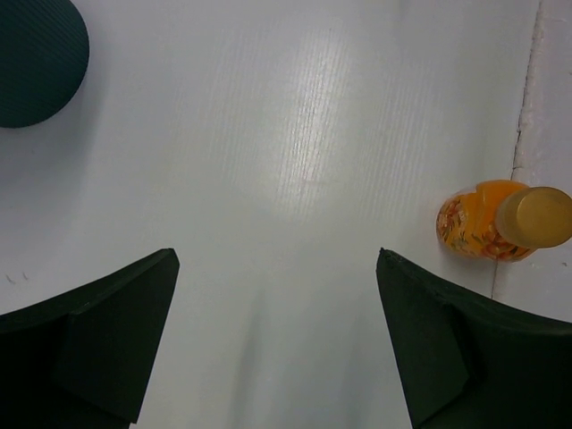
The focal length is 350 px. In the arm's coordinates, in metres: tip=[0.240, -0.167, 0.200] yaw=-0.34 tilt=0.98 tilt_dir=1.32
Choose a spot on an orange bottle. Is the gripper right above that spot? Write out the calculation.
Orange bottle: at (503, 219)
Spot straight below the gripper: (309, 253)
Gap right in the picture ≈ 0.138 m
Gap up in the picture ≈ 0.021 m
Picture right, in the arm's axes = (cos(yaw), sin(yaw)) = (cos(-0.34), sin(-0.34)) = (0.943, -0.333)
Picture up, in the arm's axes = (-sin(yaw), cos(yaw)) = (0.333, 0.943)
Move = gap right × picture right + gap up × picture up = 0.138 × (0.943, -0.333) + 0.021 × (0.333, 0.943) = (0.137, -0.026) m
Target = tip + move = (0.240, -0.167) + (0.137, -0.026) = (0.377, -0.193) m
Length of the move = √(0.137² + (-0.026)²) = 0.139 m
Lined up (within 0.02 m)? 0.139 ≥ 0.02, so no
